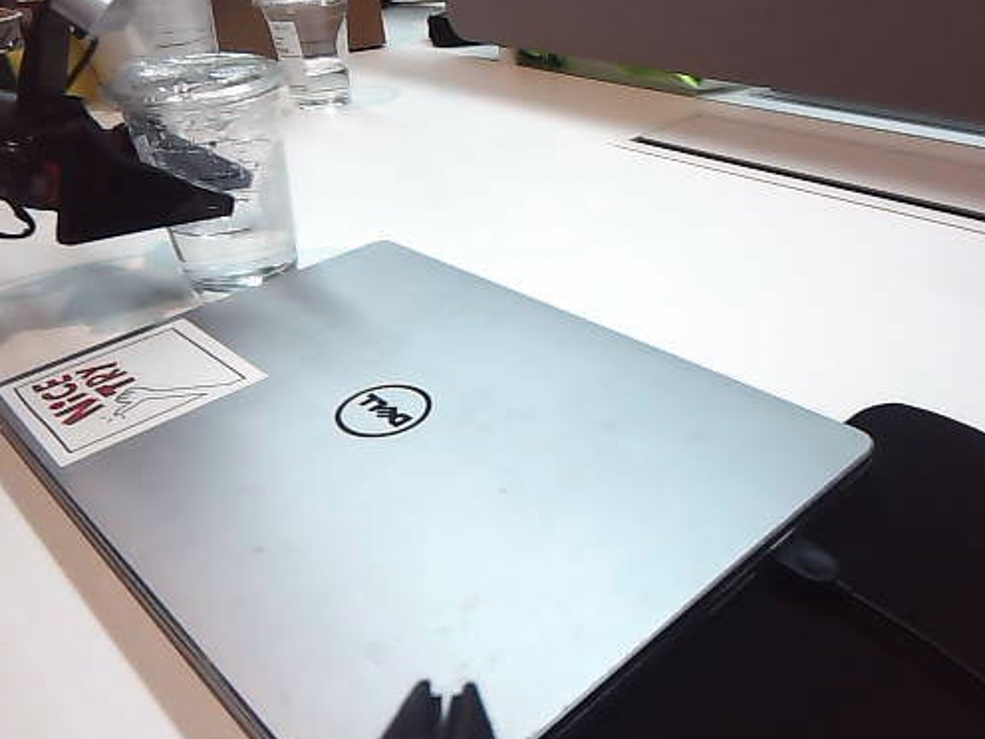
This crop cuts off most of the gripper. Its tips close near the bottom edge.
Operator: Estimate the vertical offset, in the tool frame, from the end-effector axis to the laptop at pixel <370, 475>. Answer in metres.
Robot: You'd move 0.130 metres down.
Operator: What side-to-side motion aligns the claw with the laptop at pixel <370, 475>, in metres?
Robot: Around 0.057 metres left.
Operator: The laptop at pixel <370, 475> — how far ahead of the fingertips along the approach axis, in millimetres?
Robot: Approximately 205 millimetres.
